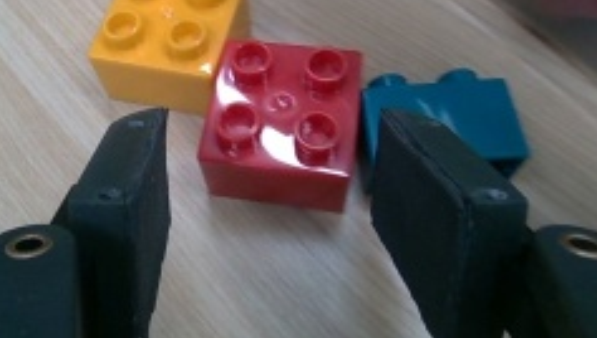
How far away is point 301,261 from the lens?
12.1 cm

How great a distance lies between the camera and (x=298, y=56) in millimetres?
120

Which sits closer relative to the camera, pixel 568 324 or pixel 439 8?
pixel 568 324

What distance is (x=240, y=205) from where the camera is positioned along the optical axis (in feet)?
0.415

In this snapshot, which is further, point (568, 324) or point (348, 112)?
point (348, 112)

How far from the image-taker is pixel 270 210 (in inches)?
4.96

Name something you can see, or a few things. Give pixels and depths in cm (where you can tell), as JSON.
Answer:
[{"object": "teal brick", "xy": [449, 112]}, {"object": "red brick", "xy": [280, 124], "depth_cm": 11.4}, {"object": "yellow brick", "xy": [170, 34], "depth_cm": 12.0}]

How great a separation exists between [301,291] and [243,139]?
35mm

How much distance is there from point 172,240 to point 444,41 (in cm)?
8.6

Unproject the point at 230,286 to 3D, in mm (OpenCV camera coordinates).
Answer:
(-15, 25, 119)

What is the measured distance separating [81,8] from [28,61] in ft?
0.073

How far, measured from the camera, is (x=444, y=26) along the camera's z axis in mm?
148

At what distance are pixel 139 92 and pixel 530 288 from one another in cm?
9.6

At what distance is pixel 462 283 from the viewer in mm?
76

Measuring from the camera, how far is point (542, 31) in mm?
148

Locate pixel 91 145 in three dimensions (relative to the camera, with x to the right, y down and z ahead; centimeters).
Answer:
(-5.2, -0.6, 13.3)

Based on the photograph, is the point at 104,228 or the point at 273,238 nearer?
the point at 104,228

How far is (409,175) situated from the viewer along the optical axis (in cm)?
8.6
